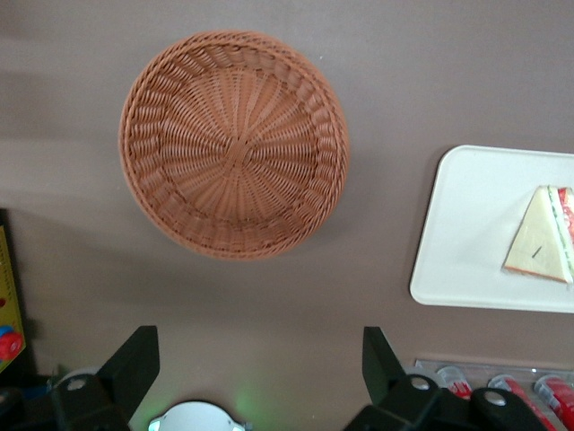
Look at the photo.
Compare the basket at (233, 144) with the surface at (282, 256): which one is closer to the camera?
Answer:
Closer: the basket at (233, 144)
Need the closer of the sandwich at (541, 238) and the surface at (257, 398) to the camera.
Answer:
Looks like the sandwich at (541, 238).
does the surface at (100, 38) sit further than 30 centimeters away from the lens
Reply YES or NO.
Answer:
YES
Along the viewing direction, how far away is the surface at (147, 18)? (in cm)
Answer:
43.4 centimeters.
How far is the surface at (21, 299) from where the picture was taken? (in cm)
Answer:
Its depth is about 58.4 centimeters.
